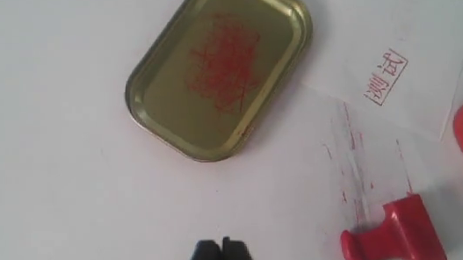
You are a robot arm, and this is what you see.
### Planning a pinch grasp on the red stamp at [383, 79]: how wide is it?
15 mm.

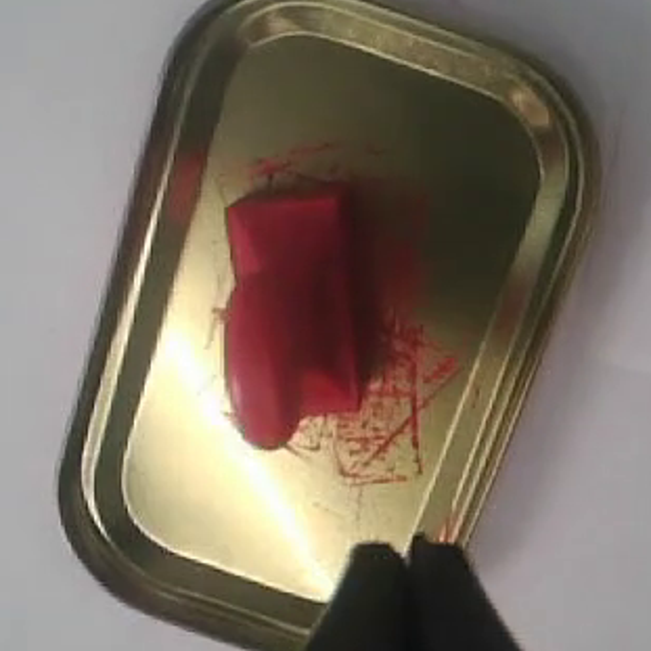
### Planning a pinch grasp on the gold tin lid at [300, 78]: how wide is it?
87 mm.

